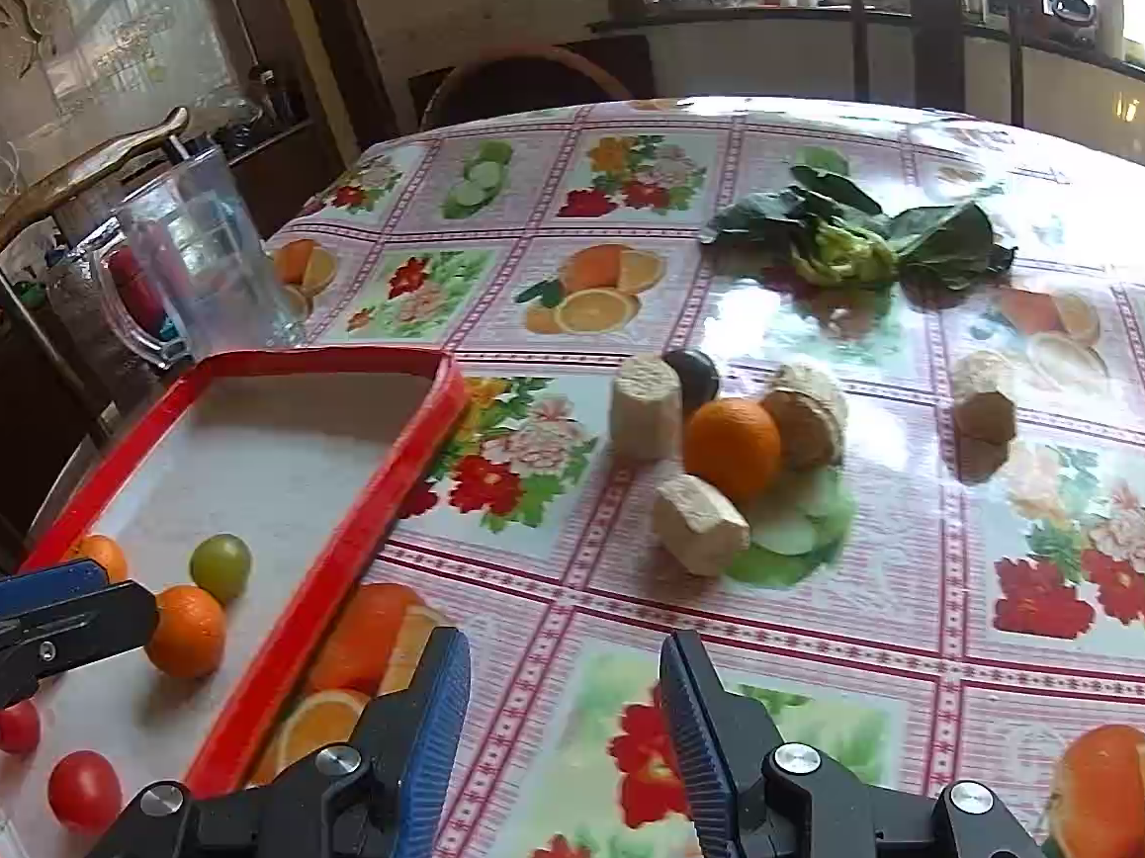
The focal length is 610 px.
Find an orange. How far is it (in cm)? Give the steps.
Pixel: (732, 438)
Edges: (691, 415), (776, 473)
Apparent span = √((776 - 691)² + (473 - 415)²) = 103 px
Real span ≈ 3.4 cm
Depth = focal length × real span / apparent span = 610 × 3.4 / 103 = 20.1 cm
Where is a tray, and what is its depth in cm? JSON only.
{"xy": [293, 452], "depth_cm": 28.3}
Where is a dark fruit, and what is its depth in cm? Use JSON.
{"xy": [693, 367], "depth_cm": 22.4}
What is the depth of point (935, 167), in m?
0.31
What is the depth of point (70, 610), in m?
0.12
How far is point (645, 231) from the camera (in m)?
0.35
